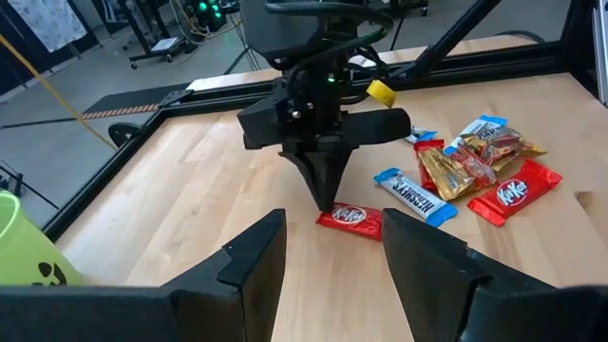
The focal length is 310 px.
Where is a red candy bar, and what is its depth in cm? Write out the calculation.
Position in the image: (503, 200)
Edges: (506, 180), (525, 206)
Span in pixels = sqrt((525 - 506)^2 + (206 - 180)^2) = 32 px
Physical span ≈ 3.0 cm
Distance from the camera = focal length * physical span / span in pixels = 310 * 3.0 / 32 = 29.1 cm
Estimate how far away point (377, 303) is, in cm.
26.6
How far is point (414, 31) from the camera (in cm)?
300.8
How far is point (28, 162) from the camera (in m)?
2.72
